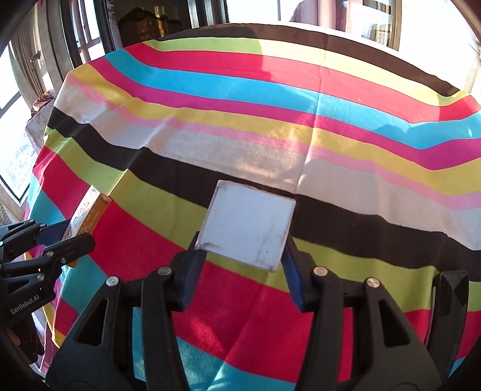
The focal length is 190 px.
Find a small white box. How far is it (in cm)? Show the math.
Pixel: (246, 224)
Edges: (207, 211), (286, 236)
Span in pixels = √((286 - 207)² + (236 - 211)²) = 83 px
Actual span ≈ 4.4 cm
Distance from the camera = focal length · actual span / span in pixels = 190 · 4.4 / 83 = 10.1 cm
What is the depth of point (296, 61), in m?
0.294
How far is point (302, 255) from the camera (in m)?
0.090
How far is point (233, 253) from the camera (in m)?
0.090
